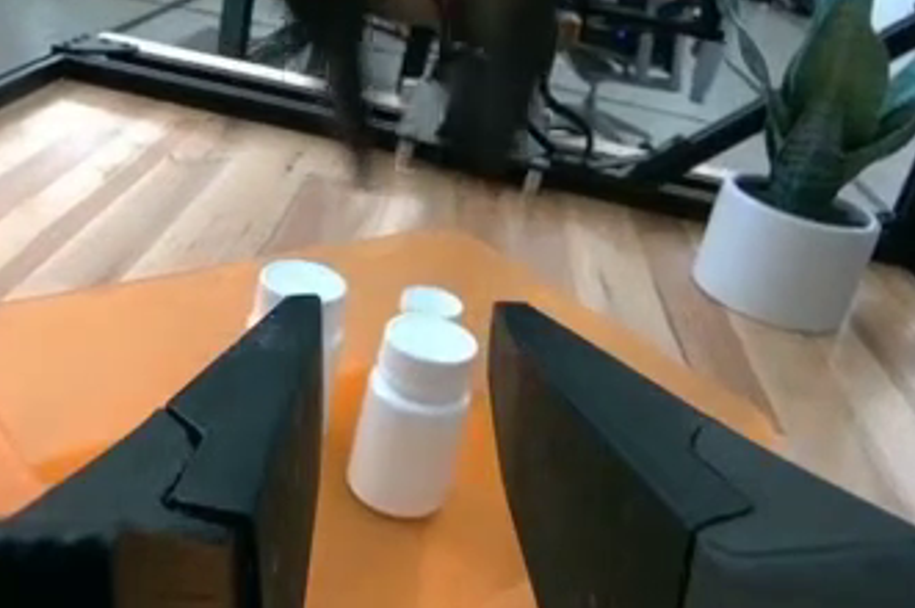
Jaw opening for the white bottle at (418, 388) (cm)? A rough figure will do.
4 centimeters
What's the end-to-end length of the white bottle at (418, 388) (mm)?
80 millimeters
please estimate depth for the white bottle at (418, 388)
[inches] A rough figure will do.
13 inches
